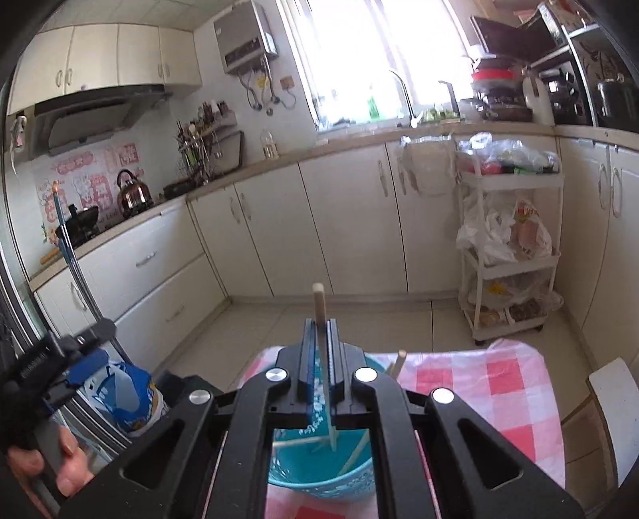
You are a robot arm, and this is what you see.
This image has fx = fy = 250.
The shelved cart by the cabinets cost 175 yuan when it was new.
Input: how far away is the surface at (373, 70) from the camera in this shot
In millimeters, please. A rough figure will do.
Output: 1126 millimeters.
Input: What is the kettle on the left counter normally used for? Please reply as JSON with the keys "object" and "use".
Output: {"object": "kettle", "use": "boiling water"}
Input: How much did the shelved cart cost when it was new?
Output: The shelved cart cost 175 yuan when it was new.
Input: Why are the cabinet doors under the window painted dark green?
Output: The cabinet doors under the window are white, not dark green.
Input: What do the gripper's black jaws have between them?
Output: A wooden stick
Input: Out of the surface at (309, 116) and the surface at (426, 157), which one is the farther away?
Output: The surface at (309, 116).
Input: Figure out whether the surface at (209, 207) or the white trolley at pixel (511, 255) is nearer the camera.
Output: The white trolley at pixel (511, 255).
